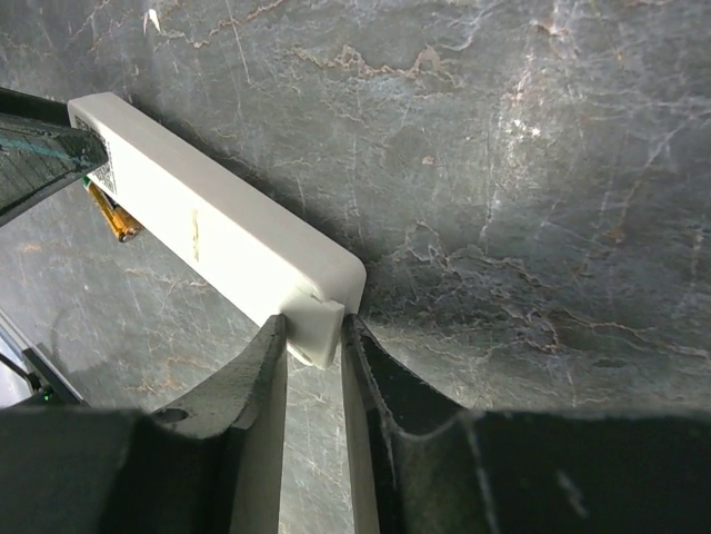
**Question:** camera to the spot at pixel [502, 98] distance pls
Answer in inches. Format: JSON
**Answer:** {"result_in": 4.1}

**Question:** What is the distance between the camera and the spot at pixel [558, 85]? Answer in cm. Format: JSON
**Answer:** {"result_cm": 9.7}

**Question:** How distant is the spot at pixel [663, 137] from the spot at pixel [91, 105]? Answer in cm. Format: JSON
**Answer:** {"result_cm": 19.3}

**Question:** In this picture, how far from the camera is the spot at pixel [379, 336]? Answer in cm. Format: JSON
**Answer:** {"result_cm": 15.3}

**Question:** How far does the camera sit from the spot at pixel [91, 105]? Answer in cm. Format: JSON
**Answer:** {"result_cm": 18.6}

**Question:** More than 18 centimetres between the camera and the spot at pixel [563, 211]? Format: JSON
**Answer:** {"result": false}

